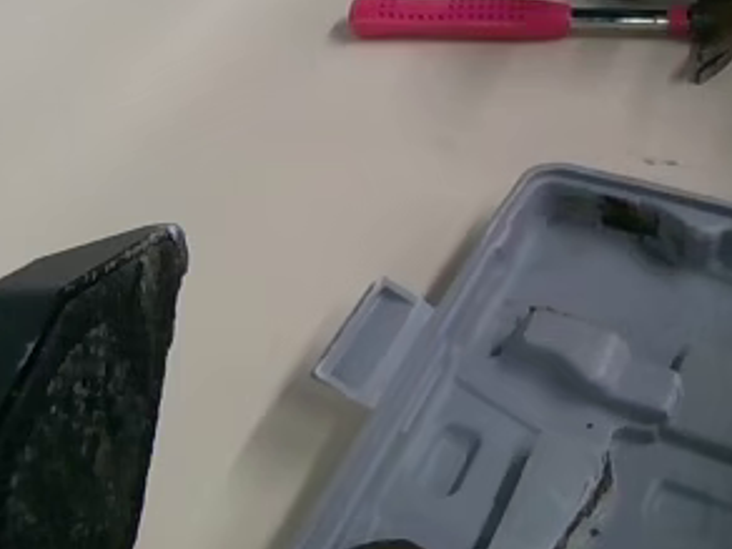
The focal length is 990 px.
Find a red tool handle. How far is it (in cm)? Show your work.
Location: (485, 18)
Edges: (349, 16), (570, 16)
Size in pixels = 570 - 349 = 221 px
True size: about 9.8 cm
Depth = focal length * true size / size in pixels = 990 * 9.8 / 221 = 43.9 cm
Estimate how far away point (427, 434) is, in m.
0.266
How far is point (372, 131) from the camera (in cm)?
39.0
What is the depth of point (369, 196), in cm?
35.8
